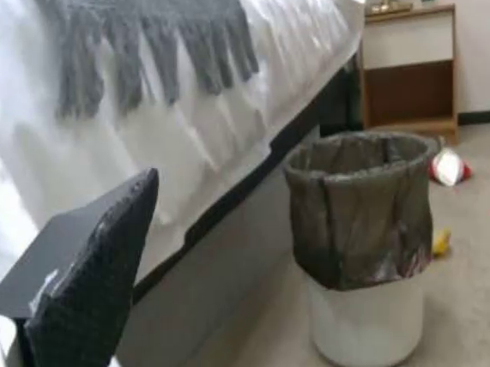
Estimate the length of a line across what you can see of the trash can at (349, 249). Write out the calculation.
True size ≈ 21.1 cm
Opposite edges: (293, 246), (430, 254)
Size in the image = √((430 − 293)² + (254 − 246)²) = 137 px
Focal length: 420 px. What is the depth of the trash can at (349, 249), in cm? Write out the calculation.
Depth = focal length × true size ÷ size in the image = 420 × 21.1 ÷ 137 = 64.7 cm
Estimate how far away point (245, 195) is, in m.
0.888
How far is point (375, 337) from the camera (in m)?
0.637
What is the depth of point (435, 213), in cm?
117.5
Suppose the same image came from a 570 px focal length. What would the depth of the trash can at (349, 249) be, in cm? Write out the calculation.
Depth = focal length × true size ÷ size in the image = 570 × 21.1 ÷ 137 = 87.8 cm
